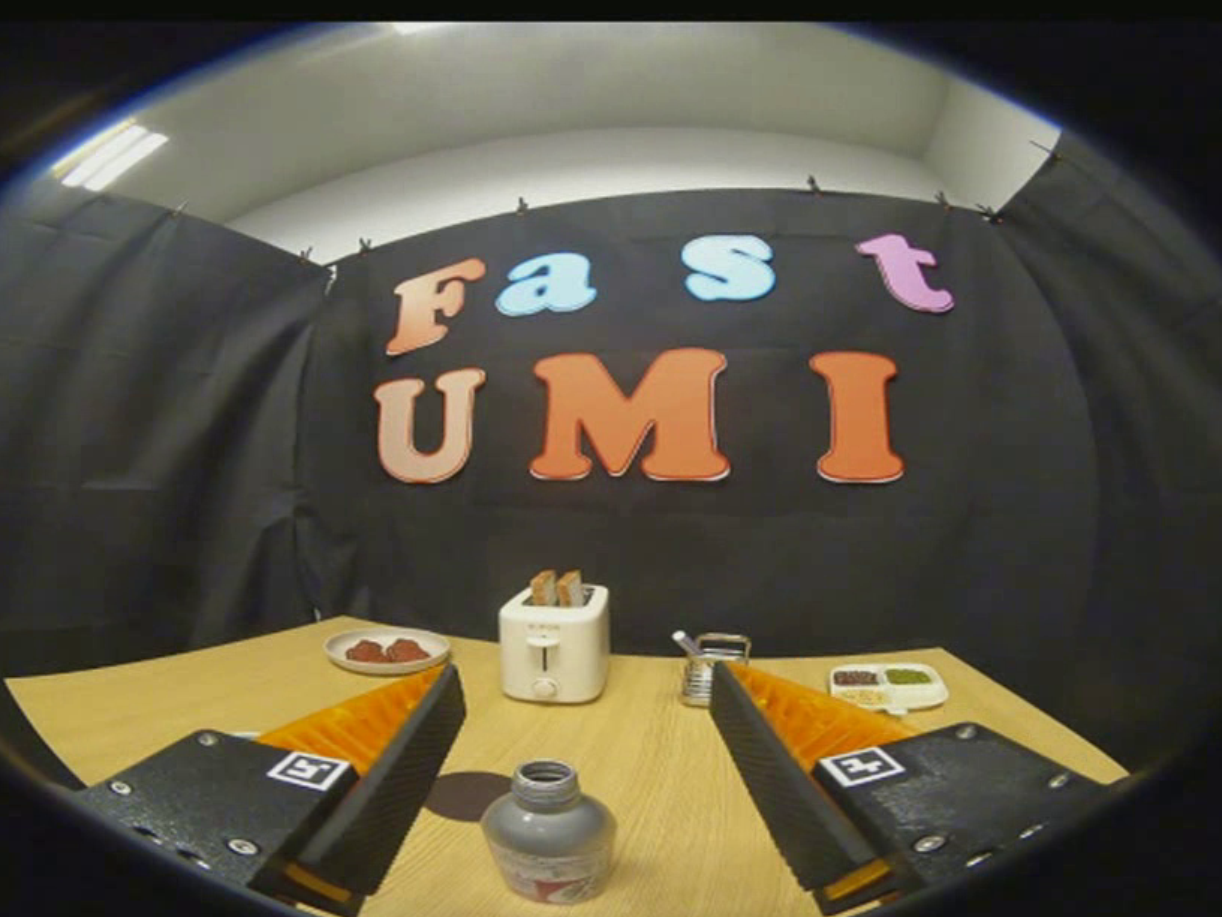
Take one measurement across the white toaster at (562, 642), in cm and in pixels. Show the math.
True size ≈ 14.4 cm
Opposite edges: (501, 644), (608, 642)
Size in pixels = √((608 - 501)² + (644 - 642)²) = 107 px
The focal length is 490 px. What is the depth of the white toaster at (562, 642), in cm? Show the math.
Depth = focal length × true size / size in pixels = 490 × 14.4 / 107 = 65.9 cm
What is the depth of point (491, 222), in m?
1.022
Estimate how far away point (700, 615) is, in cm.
89.5
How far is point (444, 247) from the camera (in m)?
1.064
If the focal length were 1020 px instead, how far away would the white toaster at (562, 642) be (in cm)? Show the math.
Depth = focal length × true size / size in pixels = 1020 × 14.4 / 107 = 137.3 cm
